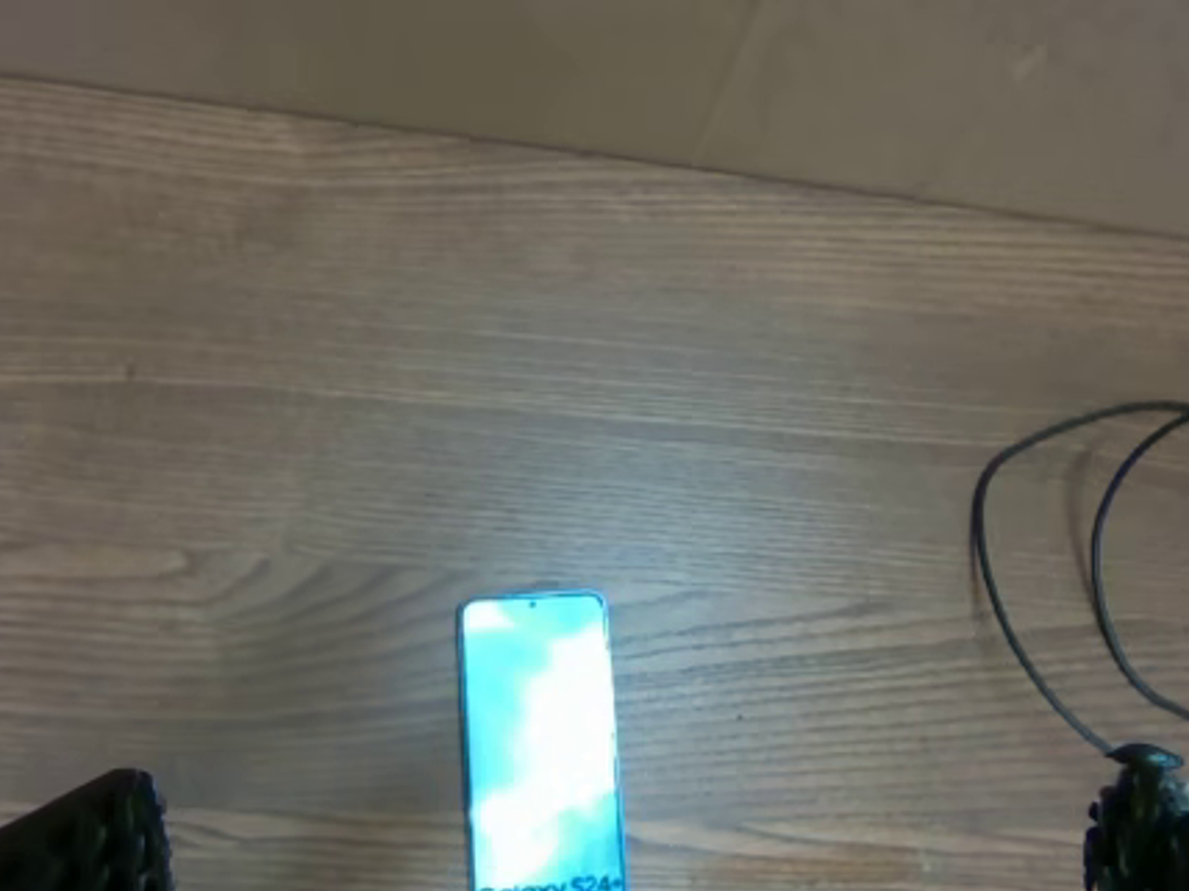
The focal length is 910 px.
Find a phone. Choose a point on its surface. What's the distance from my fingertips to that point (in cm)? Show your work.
Where the fingertips would meet: at (597, 821), depth: about 9.5 cm
Phone: at (537, 678), depth: about 46.1 cm
Ahead = object depth - fingertip depth = 46.1 - 9.5 = 36.6 cm
Right of the fingertips: about -3.4 cm
Down from the fingertips: about 5.6 cm
Distance = sqrt(ahead^2 + right^2 + down^2) = sqrt(36.6^2 + (-3.4)^2 + 5.6^2) = 37.2 cm
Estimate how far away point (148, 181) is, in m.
0.49
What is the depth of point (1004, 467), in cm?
54.0
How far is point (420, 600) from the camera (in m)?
0.47
